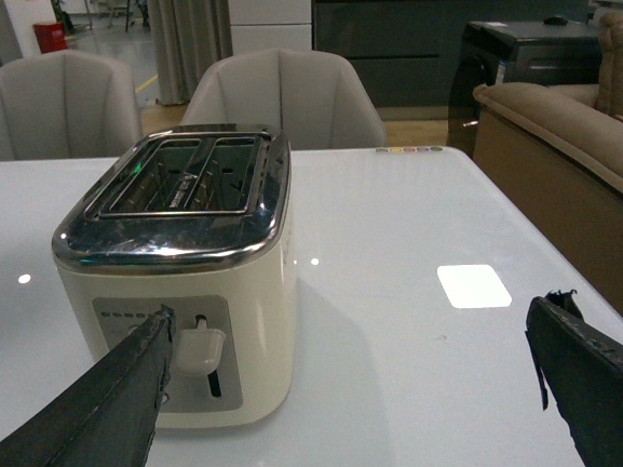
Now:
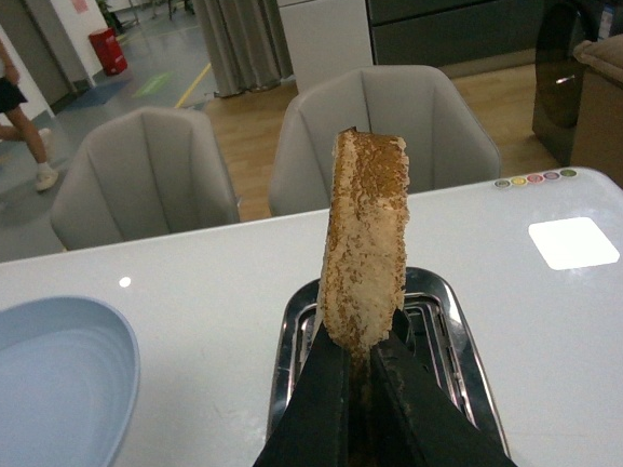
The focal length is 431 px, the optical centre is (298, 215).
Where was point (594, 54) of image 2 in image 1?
[488, 95]
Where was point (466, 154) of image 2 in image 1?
[359, 130]
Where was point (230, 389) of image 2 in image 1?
hidden
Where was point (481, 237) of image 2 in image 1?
[353, 181]
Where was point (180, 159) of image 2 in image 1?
[95, 101]
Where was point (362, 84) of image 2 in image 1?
[278, 62]
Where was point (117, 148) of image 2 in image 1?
[31, 83]
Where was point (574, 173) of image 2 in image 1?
[441, 149]
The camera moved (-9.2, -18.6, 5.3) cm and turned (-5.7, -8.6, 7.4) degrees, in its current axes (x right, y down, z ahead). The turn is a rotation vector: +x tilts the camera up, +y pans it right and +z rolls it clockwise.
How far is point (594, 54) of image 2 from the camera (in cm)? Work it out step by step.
Same point in image 1: (488, 95)
Lens distortion: small
Corrected for the turn = (488, 95) rotated by (5.7, 8.6, -7.4) degrees = (558, 4)
Disparity in y = 4 - 54 = -50 px
Pixels from centre = 4 - 215 = -211 px
Depth = (focal length * move down - pixels from centre * move ahead) / disparity = (431 * (-18.6) - (-211) * 5.3) / (-50) = (-8016.6 - (-1118.3)) / (-50) = -6898.3 / (-50) = 138.0 cm
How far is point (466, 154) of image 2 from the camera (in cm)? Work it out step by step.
Same point in image 1: (359, 130)
Lens distortion: small
Corrected for the turn = (359, 130) rotated by (5.7, 8.6, -7.4) degrees = (414, 69)
Disparity in y = 69 - 154 = -85 px
Pixels from centre = 69 - 215 = -146 px
Depth = (focal length * move down - pixels from centre * move ahead) / disparity = (431 * (-18.6) - (-146) * 5.3) / (-85) = (-8016.6 - (-773.8)) / (-85) = -7242.8 / (-85) = 85.2 cm
